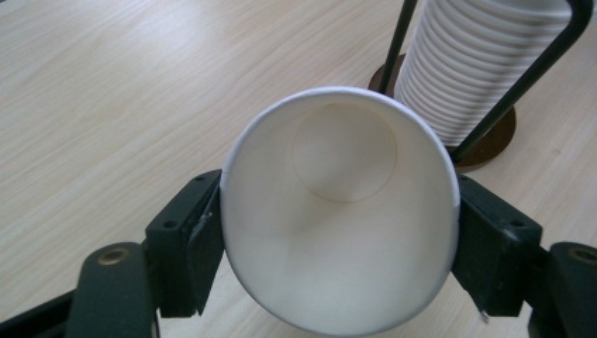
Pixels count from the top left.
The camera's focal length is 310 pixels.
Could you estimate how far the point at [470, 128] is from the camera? about 190 mm
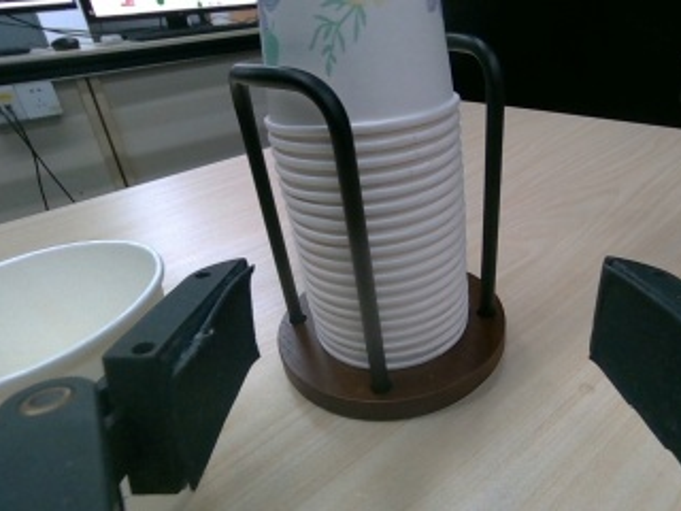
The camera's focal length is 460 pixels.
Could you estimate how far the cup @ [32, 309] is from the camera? about 179 mm
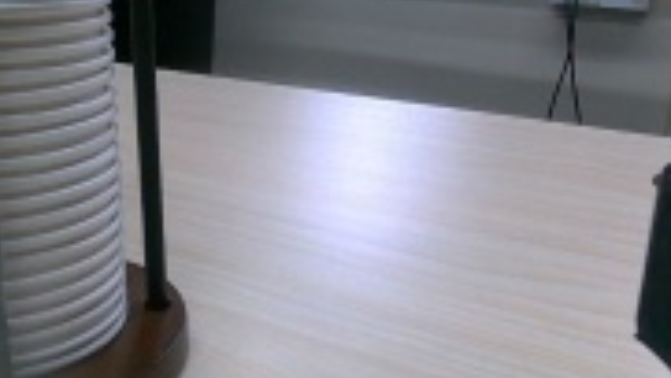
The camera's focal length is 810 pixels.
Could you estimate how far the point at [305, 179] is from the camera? about 401 mm
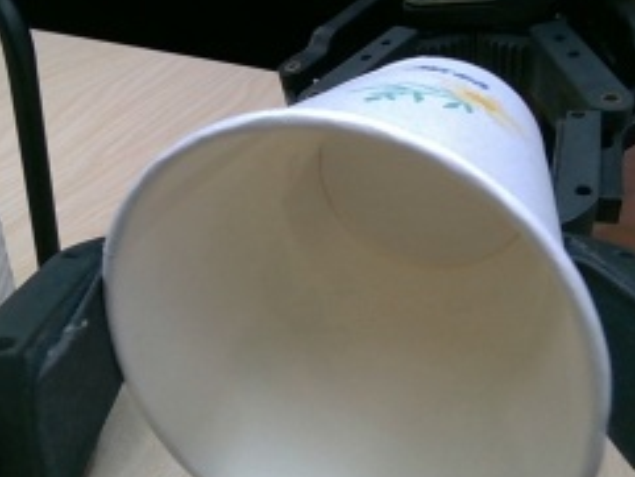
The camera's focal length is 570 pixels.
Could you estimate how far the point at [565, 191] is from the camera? about 115 mm
